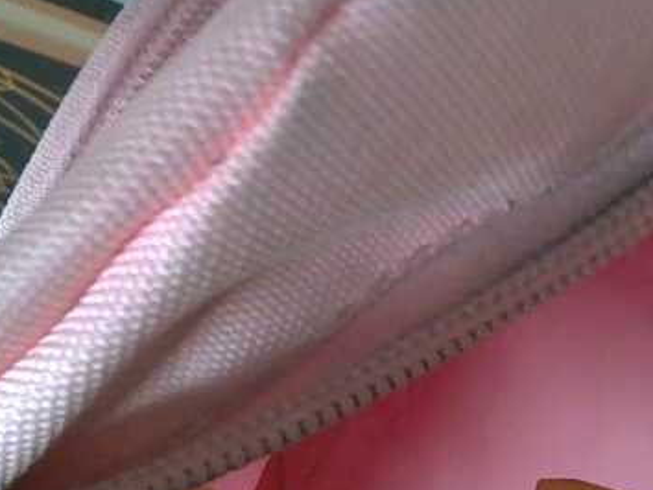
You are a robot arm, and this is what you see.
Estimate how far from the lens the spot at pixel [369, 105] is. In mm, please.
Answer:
70 mm
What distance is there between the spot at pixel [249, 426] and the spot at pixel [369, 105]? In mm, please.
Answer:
36 mm
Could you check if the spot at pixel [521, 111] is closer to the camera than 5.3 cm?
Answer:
nope
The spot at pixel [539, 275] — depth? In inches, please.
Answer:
2.9 in
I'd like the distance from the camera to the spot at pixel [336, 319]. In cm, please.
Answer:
7.8 cm
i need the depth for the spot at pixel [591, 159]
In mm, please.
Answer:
77 mm
